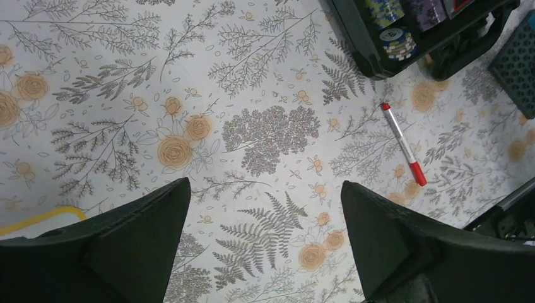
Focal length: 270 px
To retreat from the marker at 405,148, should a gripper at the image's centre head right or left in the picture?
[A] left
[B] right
[A]
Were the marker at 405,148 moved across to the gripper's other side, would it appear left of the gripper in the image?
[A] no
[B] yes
[B]
